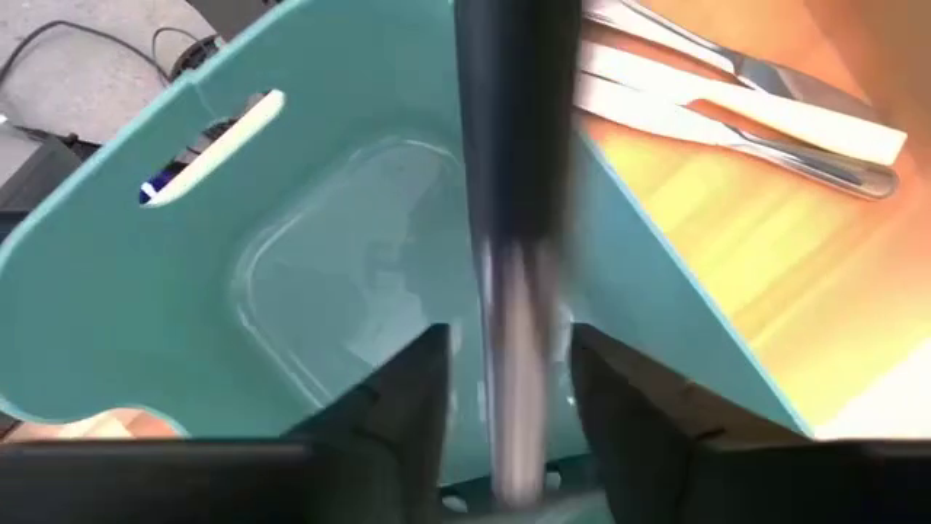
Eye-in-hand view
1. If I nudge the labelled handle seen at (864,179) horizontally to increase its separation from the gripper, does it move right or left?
right
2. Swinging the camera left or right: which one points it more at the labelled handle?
right
